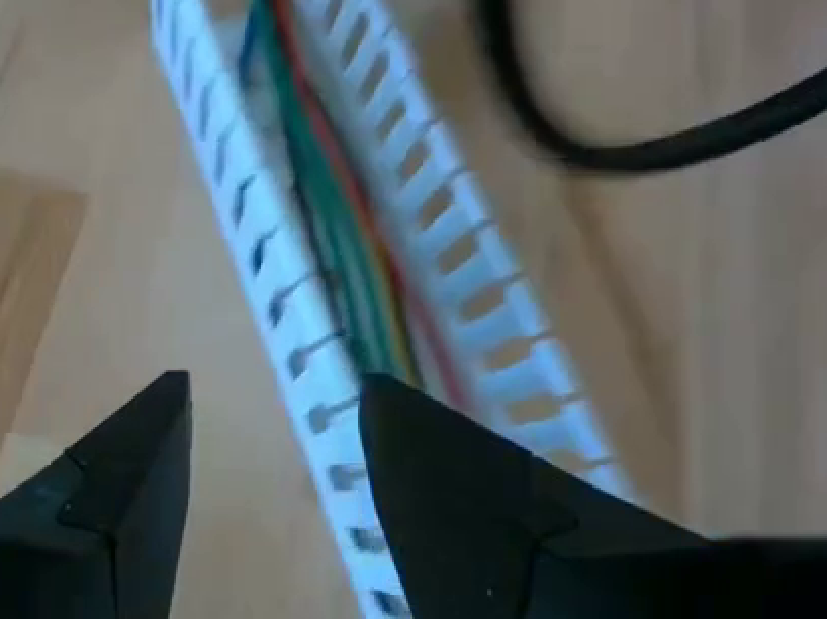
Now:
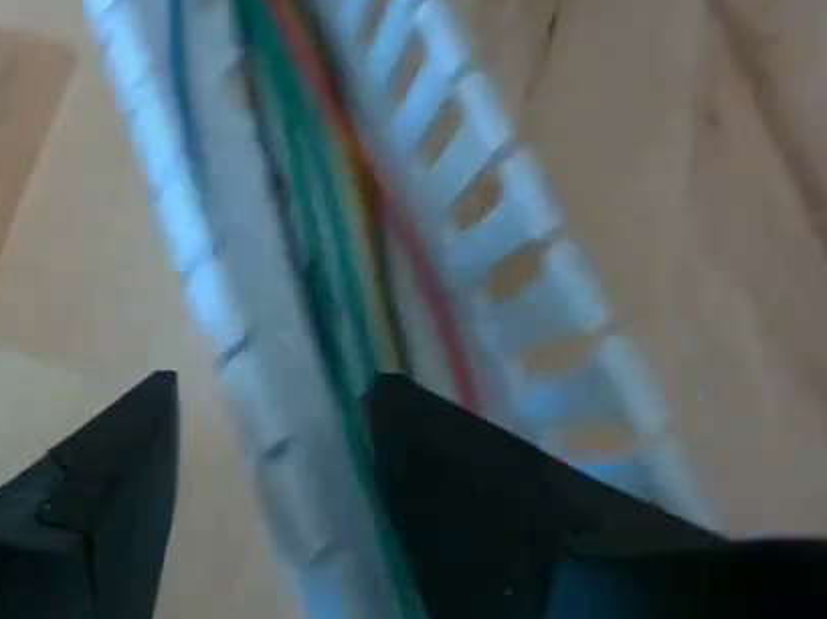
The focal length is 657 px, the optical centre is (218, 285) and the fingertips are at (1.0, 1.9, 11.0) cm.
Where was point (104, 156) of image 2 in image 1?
[114, 284]
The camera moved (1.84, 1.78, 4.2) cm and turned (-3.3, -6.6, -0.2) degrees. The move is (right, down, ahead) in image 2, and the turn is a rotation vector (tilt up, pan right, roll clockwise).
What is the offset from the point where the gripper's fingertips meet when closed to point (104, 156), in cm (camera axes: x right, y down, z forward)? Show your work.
In image 1: (114, 284)
Lens distortion: small
Corrected for the turn = (114, 284) rotated by (3.3, 6.6, 0.2) degrees = (190, 246)
Disparity in y = 246 - 156 = 90 px
Pixels from centre = 246 - 285 = -39 px
Depth = (focal length * move down - pixels from centre * move ahead) / disparity = (657 * 1.78 - (-39) * 4.2) / 90 = (1169.46 - (-163.8)) / 90 = 1333.26 / 90 = 14.8 cm
Right of the camera = (x - centre x) * depth / focal length = (104 - 218) * 14.8 / 657 = -2.6 cm
Down from the camera = (y - centre y) * depth / focal length = (156 - 285) * 14.8 / 657 = -2.9 cm
From the fingertips = (right, down, depth) - fingertips = (-2.6, -2.9, 14.8) - (1.0, 1.9, 11.0) = (-3.6, -4.8, 3.8) cm
Would closing now pinch that exact spot? no
